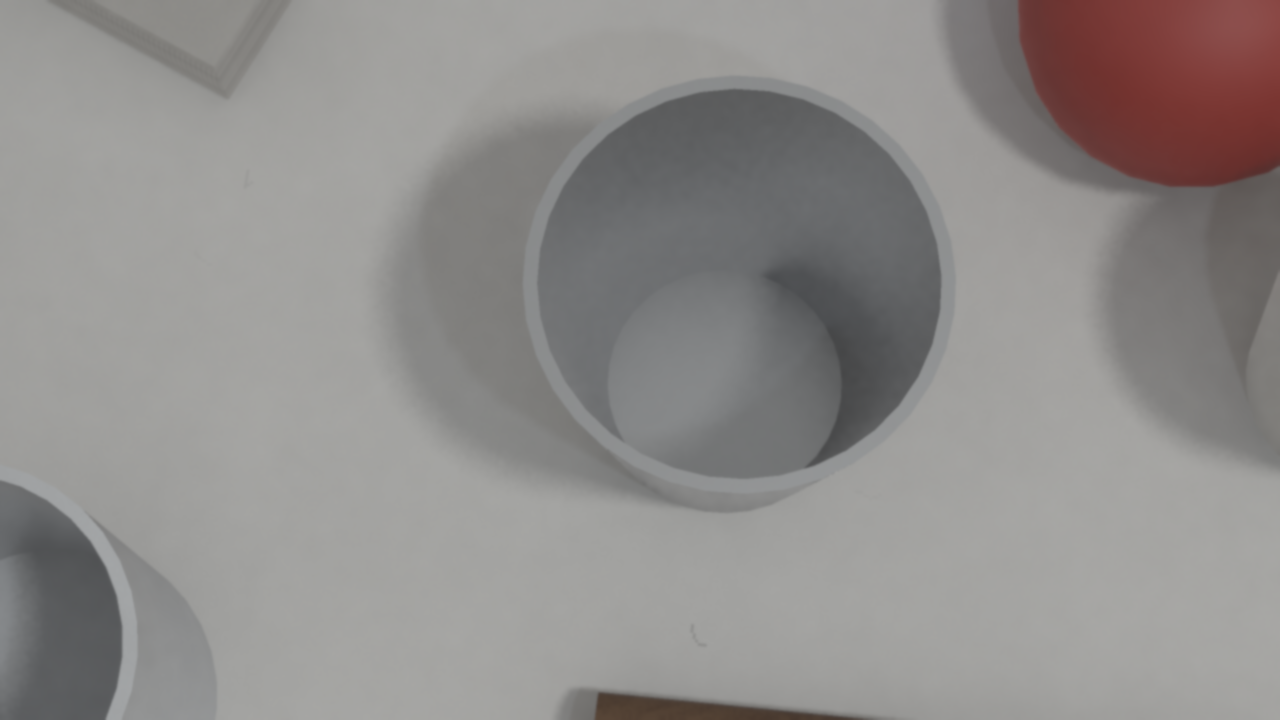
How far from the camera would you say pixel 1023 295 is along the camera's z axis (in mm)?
631

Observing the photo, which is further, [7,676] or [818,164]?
[7,676]

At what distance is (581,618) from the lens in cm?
61.2

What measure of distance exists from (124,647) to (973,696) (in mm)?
209

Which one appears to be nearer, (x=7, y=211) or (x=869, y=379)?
(x=869, y=379)

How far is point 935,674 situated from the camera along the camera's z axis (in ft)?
1.998

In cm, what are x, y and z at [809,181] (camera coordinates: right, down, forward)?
(3.8, -4.0, 57.2)

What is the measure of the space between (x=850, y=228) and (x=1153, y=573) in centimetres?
11.8

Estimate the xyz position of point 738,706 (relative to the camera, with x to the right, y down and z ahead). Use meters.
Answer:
(0.023, 0.081, 0.593)

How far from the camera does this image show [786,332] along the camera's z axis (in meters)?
0.625

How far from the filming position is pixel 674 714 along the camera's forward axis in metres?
0.584

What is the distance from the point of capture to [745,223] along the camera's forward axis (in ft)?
1.975

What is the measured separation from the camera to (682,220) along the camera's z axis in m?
0.597

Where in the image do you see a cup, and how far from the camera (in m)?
[738, 288], 0.627 m

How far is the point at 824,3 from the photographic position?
0.649 metres

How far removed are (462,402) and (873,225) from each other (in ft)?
0.393

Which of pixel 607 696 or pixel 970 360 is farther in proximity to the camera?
pixel 970 360

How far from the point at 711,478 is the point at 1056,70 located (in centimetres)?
14.4
